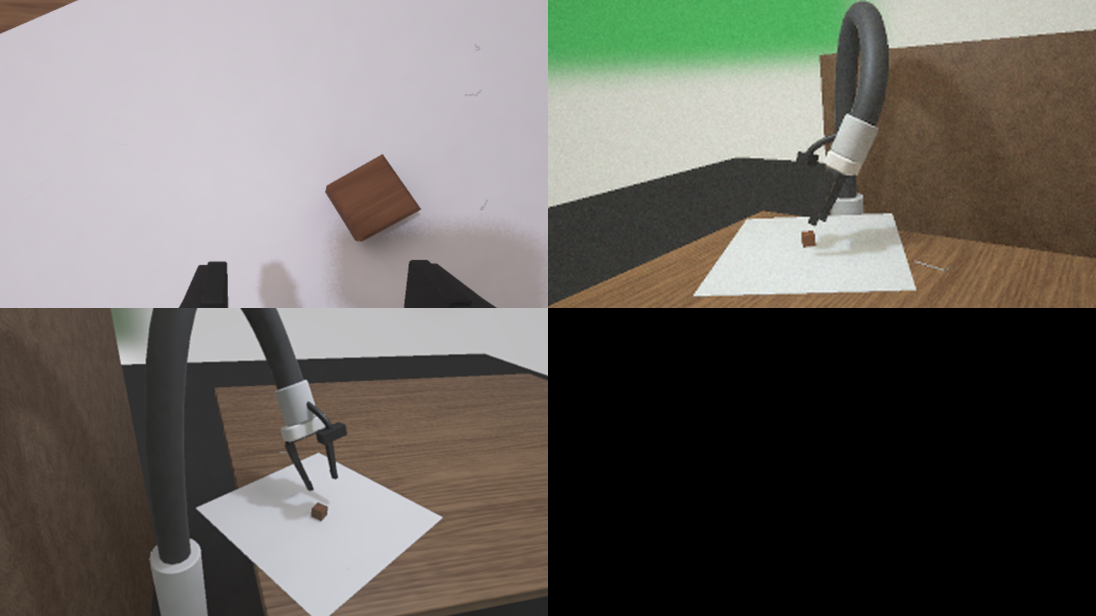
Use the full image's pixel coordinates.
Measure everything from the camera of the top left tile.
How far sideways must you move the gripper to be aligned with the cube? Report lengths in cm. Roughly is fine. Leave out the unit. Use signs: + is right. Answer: +3
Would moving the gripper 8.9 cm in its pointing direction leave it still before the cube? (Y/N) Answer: N.
